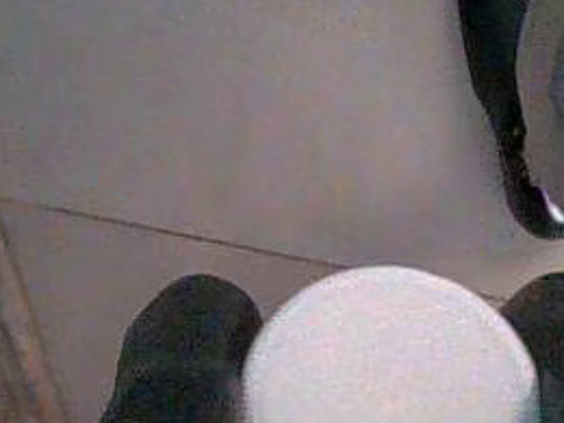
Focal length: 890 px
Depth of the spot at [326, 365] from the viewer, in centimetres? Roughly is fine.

8cm or so.

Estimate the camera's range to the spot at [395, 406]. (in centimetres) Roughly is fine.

It's 8cm away.

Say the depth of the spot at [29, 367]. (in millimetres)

670mm.

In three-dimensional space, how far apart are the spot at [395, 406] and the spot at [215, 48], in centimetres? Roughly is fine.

approx 52cm

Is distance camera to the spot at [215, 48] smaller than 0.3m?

No.

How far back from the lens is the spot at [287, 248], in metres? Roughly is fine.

I'd say 0.62m.

